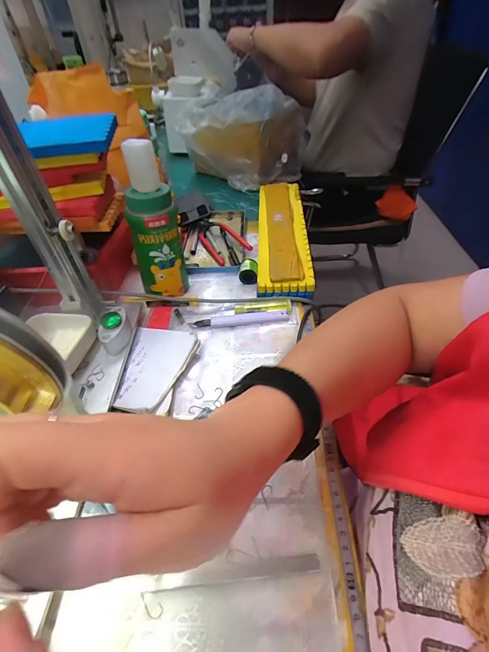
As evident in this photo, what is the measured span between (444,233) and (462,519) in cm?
150.0

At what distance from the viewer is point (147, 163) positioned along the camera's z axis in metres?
0.370

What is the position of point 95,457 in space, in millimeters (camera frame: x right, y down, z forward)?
(-51, 45, 112)

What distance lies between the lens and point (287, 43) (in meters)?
0.677

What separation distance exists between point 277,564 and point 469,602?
0.426ft

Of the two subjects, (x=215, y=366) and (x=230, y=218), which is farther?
(x=230, y=218)

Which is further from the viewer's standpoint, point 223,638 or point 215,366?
point 215,366

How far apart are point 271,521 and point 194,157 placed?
2.429 feet

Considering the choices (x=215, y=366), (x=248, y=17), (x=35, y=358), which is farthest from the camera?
(x=248, y=17)

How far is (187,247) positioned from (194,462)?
492 millimetres

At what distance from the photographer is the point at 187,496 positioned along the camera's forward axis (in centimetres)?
12.1

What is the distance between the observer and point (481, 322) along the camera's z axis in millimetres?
226

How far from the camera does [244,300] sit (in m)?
0.459

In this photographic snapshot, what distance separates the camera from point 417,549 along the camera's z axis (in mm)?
198

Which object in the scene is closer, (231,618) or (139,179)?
(231,618)

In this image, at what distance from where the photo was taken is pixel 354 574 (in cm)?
24.3

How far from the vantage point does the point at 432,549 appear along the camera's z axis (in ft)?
0.626

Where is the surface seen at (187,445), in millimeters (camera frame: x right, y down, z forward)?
(-23, 49, 134)

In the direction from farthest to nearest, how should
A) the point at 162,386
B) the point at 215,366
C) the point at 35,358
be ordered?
the point at 215,366 > the point at 162,386 > the point at 35,358

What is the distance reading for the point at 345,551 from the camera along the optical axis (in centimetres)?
25.4

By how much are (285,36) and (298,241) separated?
453 mm

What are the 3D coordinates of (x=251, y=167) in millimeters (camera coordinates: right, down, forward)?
(15, -331, 688)

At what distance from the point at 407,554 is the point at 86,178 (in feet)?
1.507
